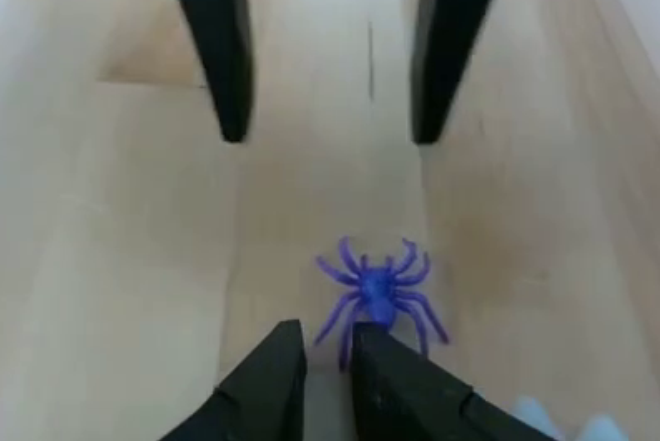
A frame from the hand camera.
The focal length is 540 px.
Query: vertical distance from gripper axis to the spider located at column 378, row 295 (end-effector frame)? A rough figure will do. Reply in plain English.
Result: Roughly 7 millimetres up.
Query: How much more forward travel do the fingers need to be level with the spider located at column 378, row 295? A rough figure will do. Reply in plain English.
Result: Roughly 10 millimetres ahead of the tips.
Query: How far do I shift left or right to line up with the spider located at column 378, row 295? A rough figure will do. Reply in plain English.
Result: About 12 millimetres to the right, I think.
